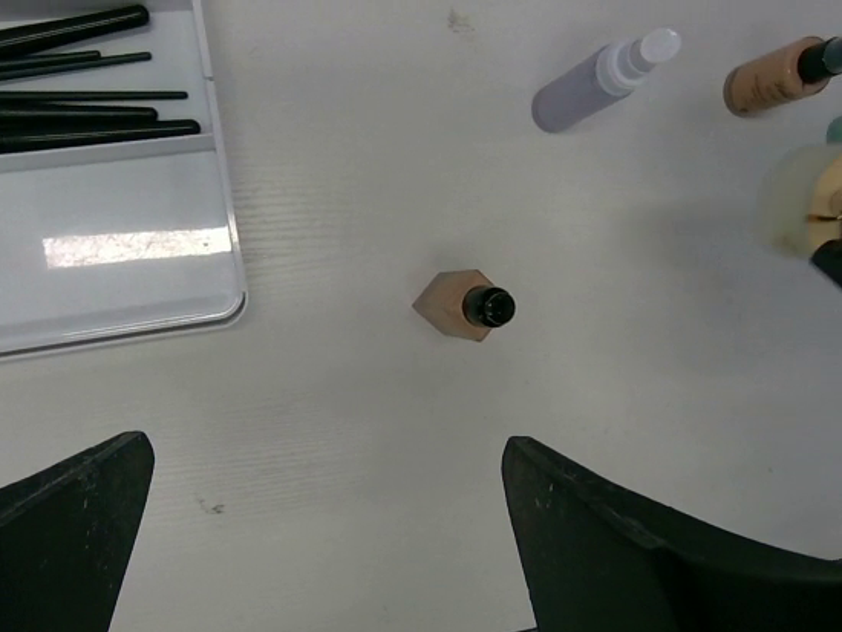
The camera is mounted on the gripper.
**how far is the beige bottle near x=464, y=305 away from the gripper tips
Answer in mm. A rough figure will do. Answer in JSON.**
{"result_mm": 203}

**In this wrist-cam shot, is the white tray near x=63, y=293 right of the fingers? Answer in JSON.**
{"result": false}

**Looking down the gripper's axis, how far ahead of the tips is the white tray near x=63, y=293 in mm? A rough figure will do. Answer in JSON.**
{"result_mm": 184}

